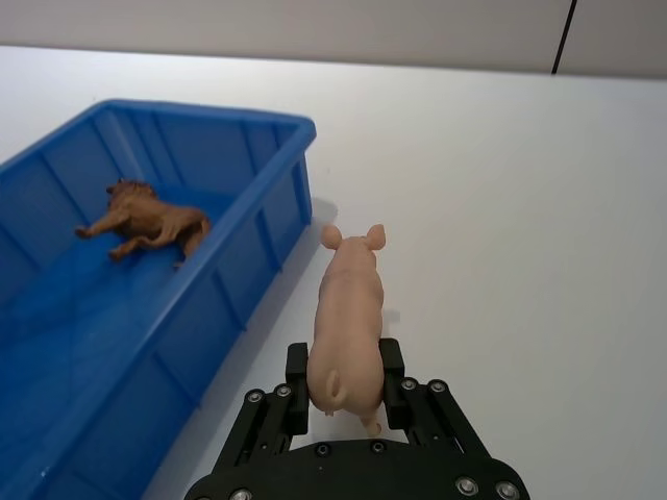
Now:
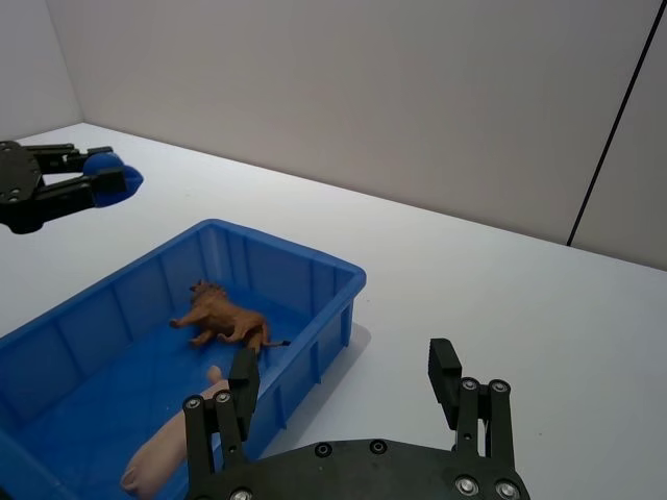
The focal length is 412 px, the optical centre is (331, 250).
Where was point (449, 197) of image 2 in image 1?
[407, 44]
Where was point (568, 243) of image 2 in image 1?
[553, 71]
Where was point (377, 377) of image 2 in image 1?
hidden
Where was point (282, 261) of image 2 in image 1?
[209, 134]
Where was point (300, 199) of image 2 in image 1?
[232, 80]
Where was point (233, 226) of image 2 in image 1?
[137, 103]
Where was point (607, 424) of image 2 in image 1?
[630, 252]
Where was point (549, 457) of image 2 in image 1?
[571, 300]
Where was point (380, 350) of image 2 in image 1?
[351, 222]
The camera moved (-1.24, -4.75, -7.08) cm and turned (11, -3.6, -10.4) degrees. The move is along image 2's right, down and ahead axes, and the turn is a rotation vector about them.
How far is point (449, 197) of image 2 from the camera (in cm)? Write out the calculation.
Match in image 1: (407, 44)
Lens distortion: small
Without the rotation = (407, 44) rotated by (-11, 3.6, 10.4) degrees = (455, 150)
Shift in y = 150 − 197 = -47 px
Pixels from centre = 150 − 250 = -100 px
Depth = (focal length × move down − pixels from centre × move ahead) / shift = (412 × (-4.75) − (-100) × (-7.08)) / (-47) = (-1957 − 708) / (-47) = -2665 / (-47) = 56.7 cm
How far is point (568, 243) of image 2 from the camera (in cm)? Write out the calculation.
Match in image 1: (553, 71)
Lens distortion: small
Without the rotation = (553, 71) rotated by (-11, 3.6, 10.4) degrees = (596, 197)
Shift in y = 197 − 243 = -46 px
Pixels from centre = 197 − 250 = -53 px
Depth = (focal length × move down − pixels from centre × move ahead) / shift = (412 × (-4.75) − (-53) × (-7.08)) / (-46) = (-1957 − 375.24) / (-46) = -2332.24 / (-46) = 50.7 cm
